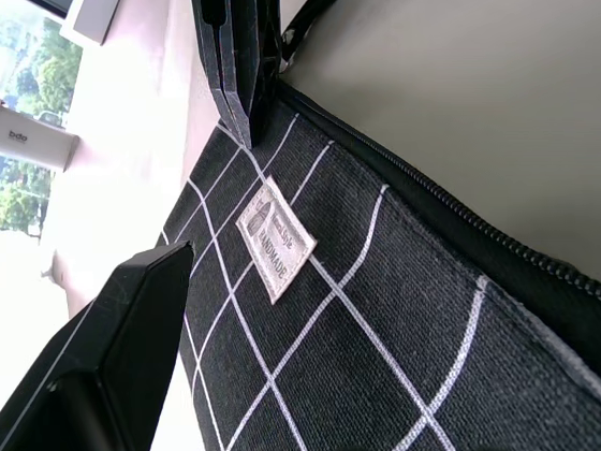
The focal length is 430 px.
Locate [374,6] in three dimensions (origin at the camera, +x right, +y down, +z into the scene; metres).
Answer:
(0.025, -0.076, 0.147)

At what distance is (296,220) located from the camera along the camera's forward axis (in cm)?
14.0

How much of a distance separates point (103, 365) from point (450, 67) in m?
0.110

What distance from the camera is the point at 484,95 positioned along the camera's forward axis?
0.106m

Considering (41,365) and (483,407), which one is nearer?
(41,365)

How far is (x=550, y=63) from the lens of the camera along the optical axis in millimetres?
97

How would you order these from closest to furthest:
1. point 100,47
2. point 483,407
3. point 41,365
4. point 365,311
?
point 41,365
point 483,407
point 365,311
point 100,47

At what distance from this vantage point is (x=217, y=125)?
210 millimetres

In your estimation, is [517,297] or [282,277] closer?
[517,297]

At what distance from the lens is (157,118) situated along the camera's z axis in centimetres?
28.9

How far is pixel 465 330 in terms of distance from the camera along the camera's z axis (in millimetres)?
87

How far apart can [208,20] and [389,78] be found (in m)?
0.073

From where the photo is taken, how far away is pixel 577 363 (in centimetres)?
7.2

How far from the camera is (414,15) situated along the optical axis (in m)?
0.132

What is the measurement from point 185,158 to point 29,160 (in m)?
0.334

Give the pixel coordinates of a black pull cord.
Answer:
(313,16)

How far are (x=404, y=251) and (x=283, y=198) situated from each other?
58mm

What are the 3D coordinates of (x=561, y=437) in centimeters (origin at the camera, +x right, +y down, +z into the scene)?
(4.5, 3.7, 7.1)
